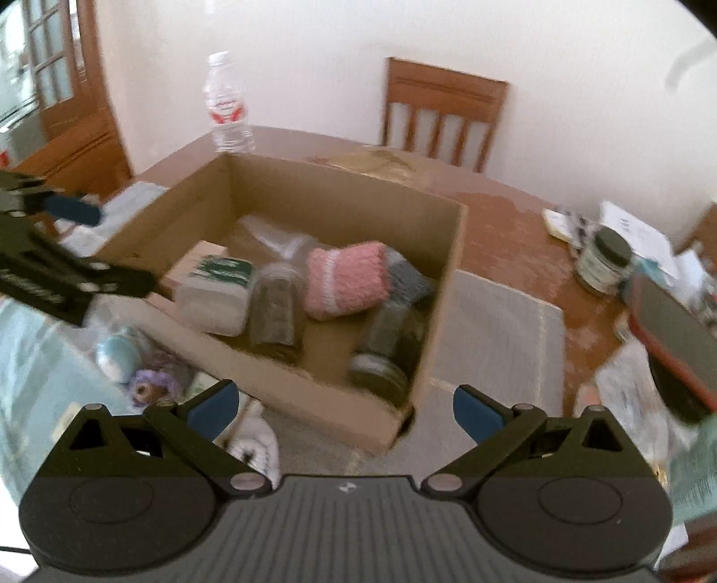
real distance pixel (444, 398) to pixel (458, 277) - 0.16 meters
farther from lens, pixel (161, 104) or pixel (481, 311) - pixel (161, 104)
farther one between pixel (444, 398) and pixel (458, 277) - pixel (458, 277)
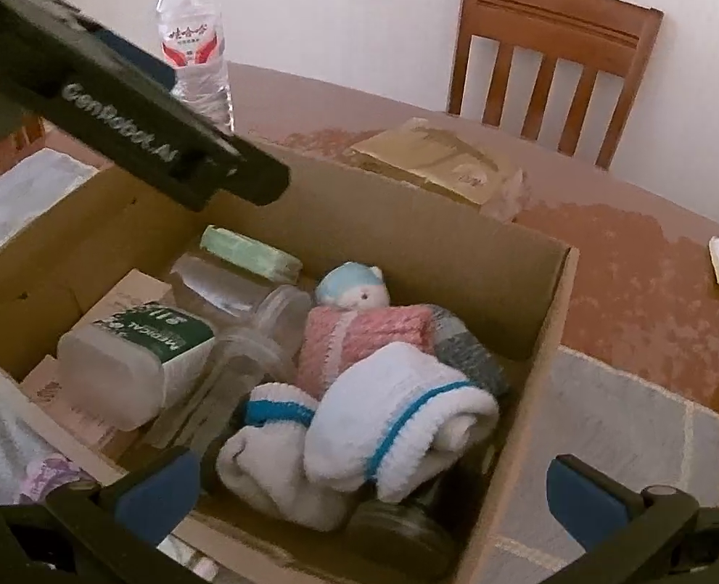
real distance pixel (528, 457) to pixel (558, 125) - 0.90 meters
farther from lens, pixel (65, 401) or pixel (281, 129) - pixel (281, 129)
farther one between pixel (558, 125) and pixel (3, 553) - pixel (558, 125)
